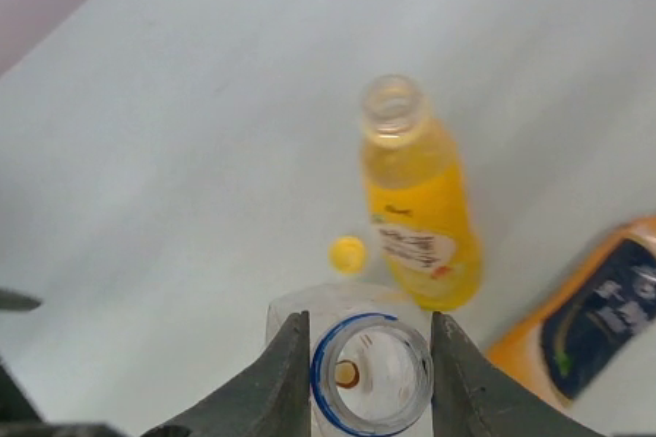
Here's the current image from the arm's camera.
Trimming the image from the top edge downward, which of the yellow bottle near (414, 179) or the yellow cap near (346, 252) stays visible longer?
The yellow cap.
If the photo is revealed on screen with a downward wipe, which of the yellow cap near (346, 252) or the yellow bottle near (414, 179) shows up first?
The yellow bottle.
